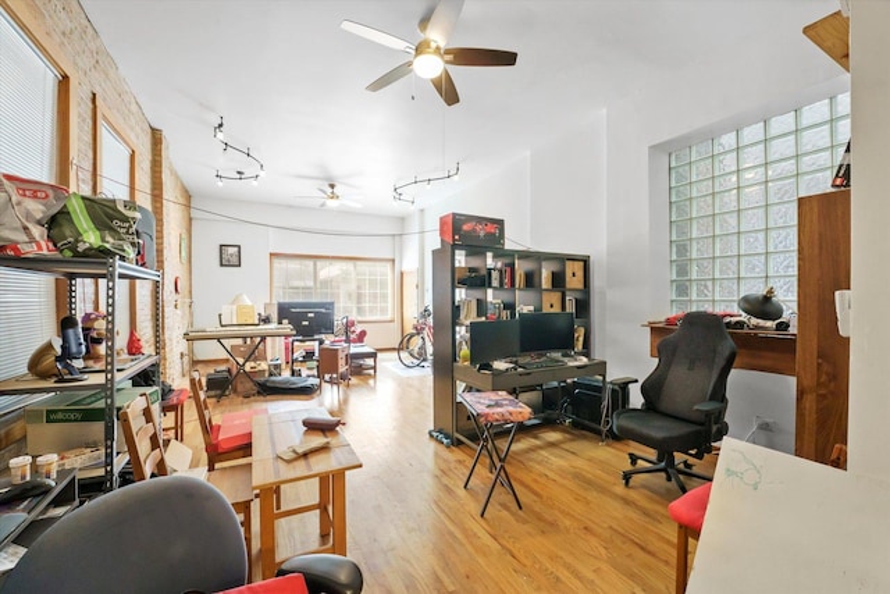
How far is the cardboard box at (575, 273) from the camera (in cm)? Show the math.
Opposite edges: (575, 260), (575, 289)
Real size ≈ 32.6 cm
Apparent size = 289 − 260 = 29 px
Focal length ≈ 380 px
Distance from the camera = focal length × real size ÷ apparent size = 380 × 32.6 ÷ 29 = 427.2 cm
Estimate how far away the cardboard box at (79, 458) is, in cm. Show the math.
Opposite edges: (59, 459), (104, 458)
Real size ≈ 19.2 cm
Apparent size = √((104 − 59)² + (459 − 458)²) = 45 px
Distance from the camera = focal length × real size ÷ apparent size = 380 × 19.2 ÷ 45 = 162.1 cm
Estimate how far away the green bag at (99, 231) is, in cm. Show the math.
Opposite edges: (46, 227), (136, 227)
Real size ≈ 36.9 cm
Apparent size = 136 − 46 = 90 px
Distance from the camera = focal length × real size ÷ apparent size = 380 × 36.9 ÷ 90 = 155.8 cm
